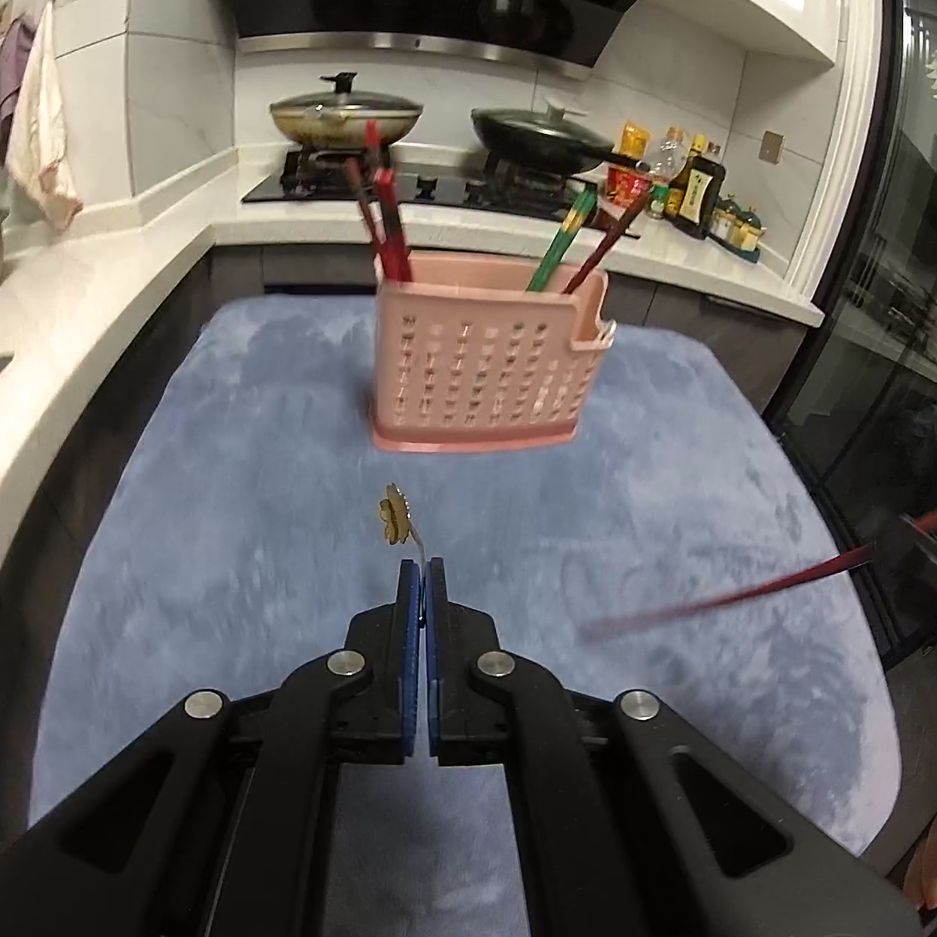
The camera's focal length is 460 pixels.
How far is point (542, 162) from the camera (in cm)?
79.0
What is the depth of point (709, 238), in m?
0.990
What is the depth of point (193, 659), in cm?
23.9
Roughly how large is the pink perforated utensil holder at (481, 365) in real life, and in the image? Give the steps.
Real size ≈ 16.0 cm
Edge pixels: (489, 450), (498, 256)
Size in pixels = √((498 - 489)² + (450 - 256)²) = 194 px
